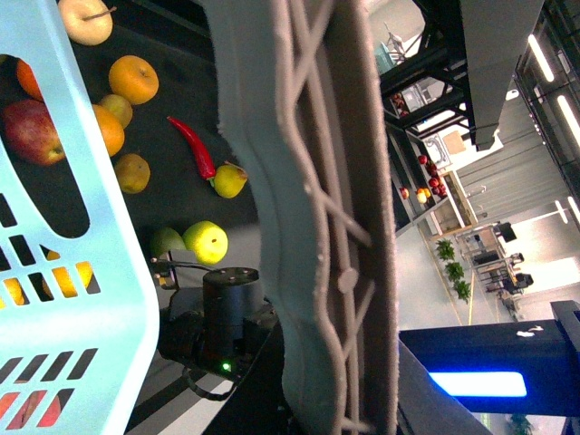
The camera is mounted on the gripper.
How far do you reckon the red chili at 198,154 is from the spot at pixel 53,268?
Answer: 531 mm
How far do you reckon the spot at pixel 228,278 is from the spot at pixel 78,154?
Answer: 177 mm
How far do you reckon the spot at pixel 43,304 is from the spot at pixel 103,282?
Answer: 51 mm
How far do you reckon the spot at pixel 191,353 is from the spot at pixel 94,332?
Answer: 135 mm
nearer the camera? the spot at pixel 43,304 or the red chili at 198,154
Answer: The spot at pixel 43,304
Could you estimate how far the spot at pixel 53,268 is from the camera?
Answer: 235 mm
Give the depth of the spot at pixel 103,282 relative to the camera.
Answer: 232 mm
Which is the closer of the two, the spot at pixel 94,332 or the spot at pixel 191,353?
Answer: The spot at pixel 94,332
